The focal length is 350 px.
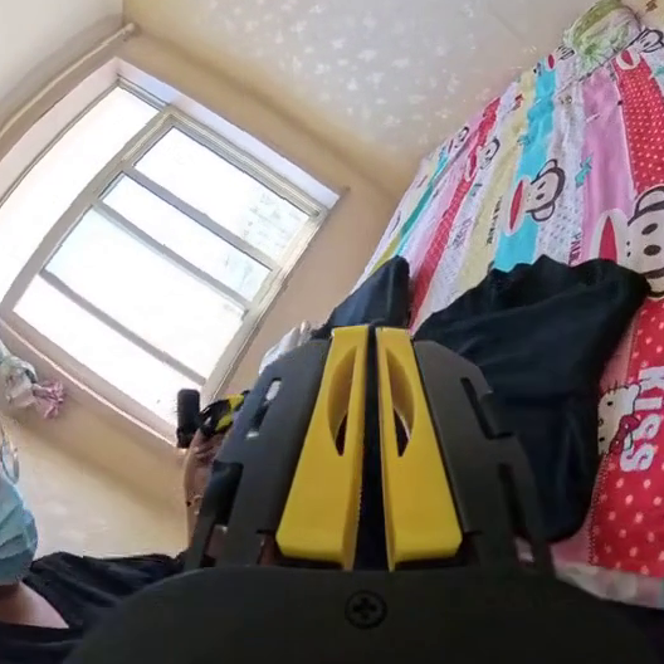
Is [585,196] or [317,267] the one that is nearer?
[585,196]

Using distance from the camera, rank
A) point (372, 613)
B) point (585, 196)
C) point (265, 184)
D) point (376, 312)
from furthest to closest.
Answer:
point (265, 184) → point (376, 312) → point (585, 196) → point (372, 613)

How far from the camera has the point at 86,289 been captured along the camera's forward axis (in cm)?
203.5

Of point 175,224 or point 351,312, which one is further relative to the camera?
point 175,224

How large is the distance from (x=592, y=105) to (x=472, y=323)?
767 mm

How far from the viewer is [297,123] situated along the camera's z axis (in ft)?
7.761

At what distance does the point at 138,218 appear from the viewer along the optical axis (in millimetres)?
2227

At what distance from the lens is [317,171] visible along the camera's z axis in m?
2.387

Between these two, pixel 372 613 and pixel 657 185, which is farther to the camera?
pixel 657 185

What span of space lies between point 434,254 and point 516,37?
1.206 meters

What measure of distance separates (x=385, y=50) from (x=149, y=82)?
1926mm

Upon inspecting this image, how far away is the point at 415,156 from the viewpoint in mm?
2141

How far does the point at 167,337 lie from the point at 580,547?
2.357m

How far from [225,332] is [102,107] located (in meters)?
2.199

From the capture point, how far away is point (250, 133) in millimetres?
2282

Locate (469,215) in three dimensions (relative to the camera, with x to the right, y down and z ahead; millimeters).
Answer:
(431, -372, 1024)

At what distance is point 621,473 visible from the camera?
27.1cm

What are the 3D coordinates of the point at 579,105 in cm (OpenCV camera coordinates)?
(71.4, -68.4, 74.8)

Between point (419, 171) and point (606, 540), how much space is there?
2175 millimetres

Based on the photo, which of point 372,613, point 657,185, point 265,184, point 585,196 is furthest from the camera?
point 265,184

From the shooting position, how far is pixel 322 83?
1.965 meters

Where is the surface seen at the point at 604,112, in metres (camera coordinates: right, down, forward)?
(0.678, -0.570, 0.619)

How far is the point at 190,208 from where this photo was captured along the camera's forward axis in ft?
7.665
